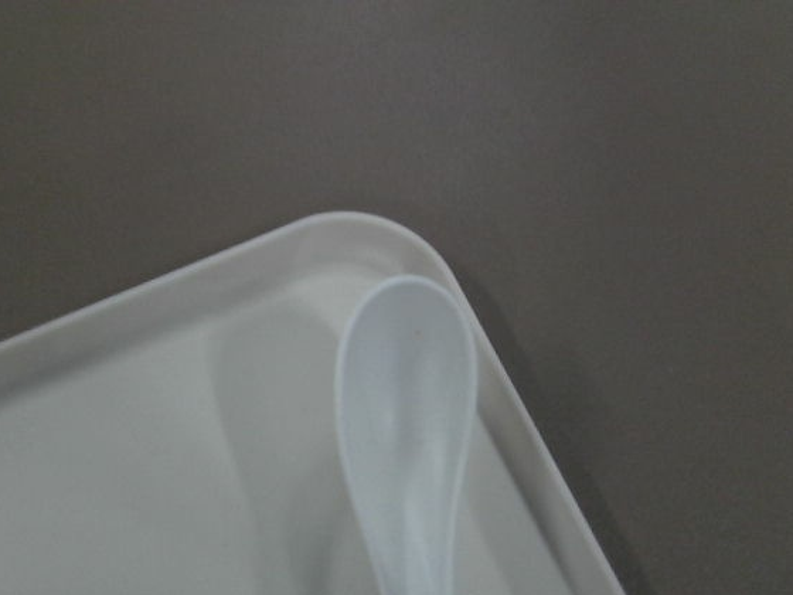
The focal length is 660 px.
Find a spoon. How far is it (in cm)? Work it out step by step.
Pixel: (409, 427)
Edge pixels: (344, 478), (465, 478)
Apparent span = 465 − 344 = 121 px
True span ≈ 3.4 cm
Depth = focal length × true span ÷ apparent span = 660 × 3.4 ÷ 121 = 18.5 cm
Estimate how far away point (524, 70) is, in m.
0.230
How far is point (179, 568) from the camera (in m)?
0.176
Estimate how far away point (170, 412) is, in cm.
18.6
